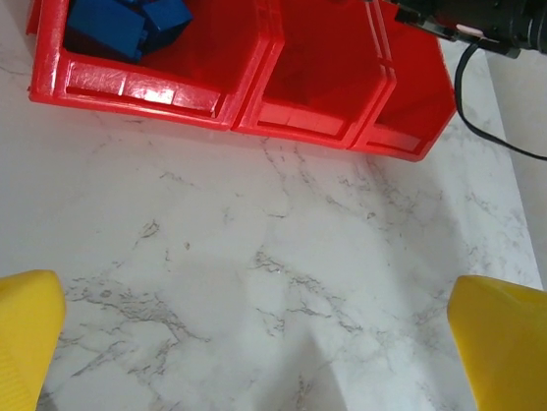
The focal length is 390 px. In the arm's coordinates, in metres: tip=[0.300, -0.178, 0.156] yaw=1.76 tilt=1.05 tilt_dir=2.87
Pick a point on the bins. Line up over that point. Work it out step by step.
Bins: at (263, 116)
Spot straight below the gripper: (86, 306)
Offset right in the image ≈ 0.088 m
Offset up in the image ≈ 0.129 m
Image right, in the arm's axes = (cos(yaw), sin(yaw)) = (cos(1.76), sin(1.76)) = (-0.188, 0.982)
Image up, in the arm's axes = (-sin(yaw), cos(yaw)) = (-0.982, -0.188)
Move = offset right × image right + offset up × image up = 0.088 × (-0.188, 0.982) + 0.129 × (-0.982, -0.188) = (-0.143, 0.062) m
New position = tip + move = (0.300, -0.178) + (-0.143, 0.062) = (0.157, -0.116) m
Length of the move = √((-0.143)² + 0.062²) = 0.156 m
Lined up to begin with (within 0.02 m)? 0.156 ≥ 0.02, so no
